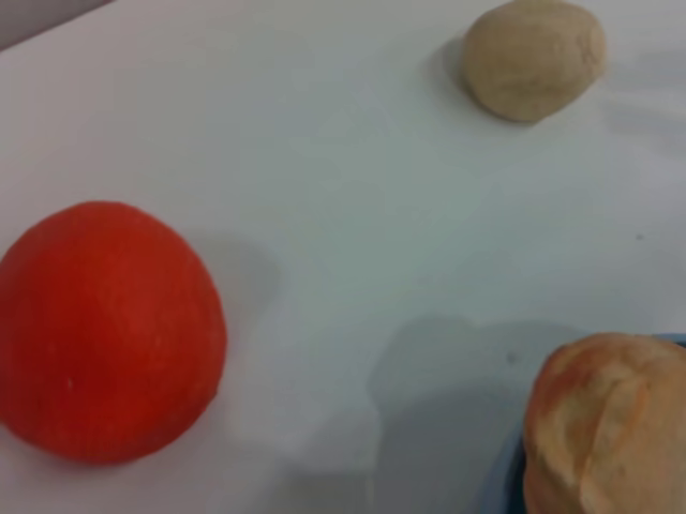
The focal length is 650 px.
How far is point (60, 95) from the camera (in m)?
0.279
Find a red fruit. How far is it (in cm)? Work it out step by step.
Pixel: (113, 331)
Opposite edges: (113, 202), (113, 462)
Span in pixels = 462 - 202 = 260 px
Actual span ≈ 8.1 cm
Distance from the camera = focal length · actual span / span in pixels = 650 · 8.1 / 260 = 20.2 cm
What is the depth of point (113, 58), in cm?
29.1
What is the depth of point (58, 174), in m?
0.265
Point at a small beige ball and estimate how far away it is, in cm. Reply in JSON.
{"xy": [534, 53], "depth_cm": 28.9}
